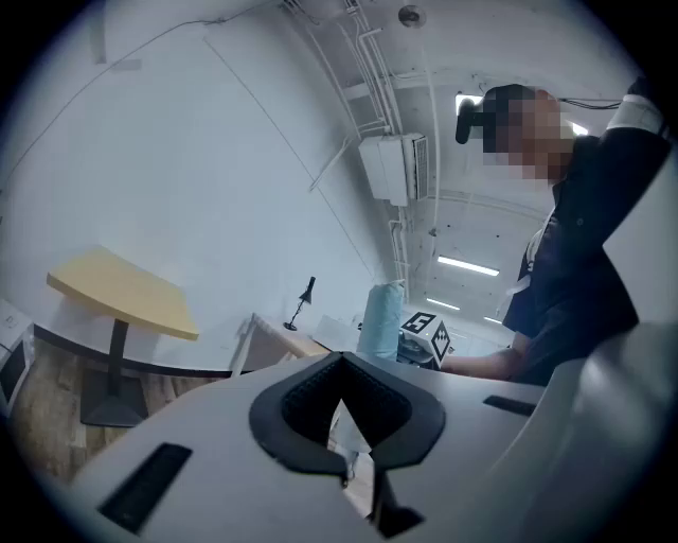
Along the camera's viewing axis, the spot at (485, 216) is 2.14 m out.
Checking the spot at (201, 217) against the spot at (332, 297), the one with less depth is the spot at (201, 217).
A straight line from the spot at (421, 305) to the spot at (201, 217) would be 7.15 m long.
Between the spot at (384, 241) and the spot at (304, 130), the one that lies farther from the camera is the spot at (384, 241).
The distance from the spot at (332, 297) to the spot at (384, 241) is 2.05 m.
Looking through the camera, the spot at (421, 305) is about 6.23 m away.
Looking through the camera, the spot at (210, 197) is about 0.87 m away.
